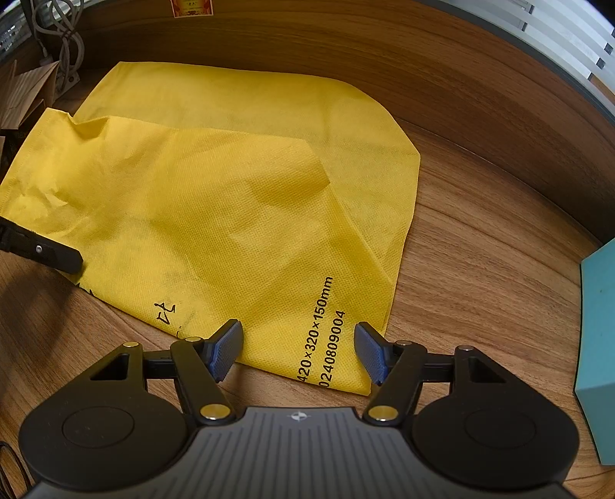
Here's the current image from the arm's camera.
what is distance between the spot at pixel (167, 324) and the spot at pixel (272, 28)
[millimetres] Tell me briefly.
About 287 millimetres apart.

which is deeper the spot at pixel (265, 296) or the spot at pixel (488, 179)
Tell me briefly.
I think the spot at pixel (488, 179).

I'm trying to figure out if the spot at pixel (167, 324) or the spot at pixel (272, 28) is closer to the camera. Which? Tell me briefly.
It looks like the spot at pixel (167, 324) is nearer.

